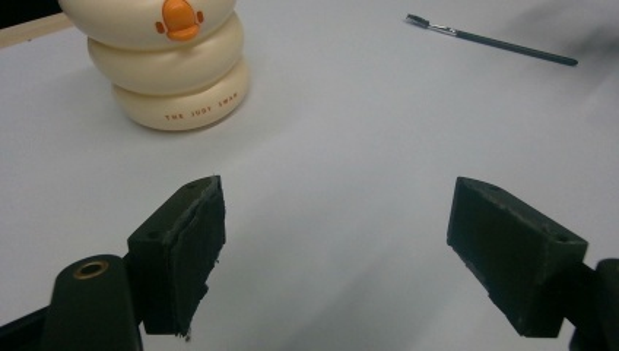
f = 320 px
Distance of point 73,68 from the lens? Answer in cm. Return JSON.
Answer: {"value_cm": 28.5}
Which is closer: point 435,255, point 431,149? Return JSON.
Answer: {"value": "point 435,255"}
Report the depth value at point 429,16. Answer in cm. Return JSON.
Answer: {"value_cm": 35.9}
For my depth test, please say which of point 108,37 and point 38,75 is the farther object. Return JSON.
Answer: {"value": "point 38,75"}
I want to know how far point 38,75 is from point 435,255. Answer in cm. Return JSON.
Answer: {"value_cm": 35.4}
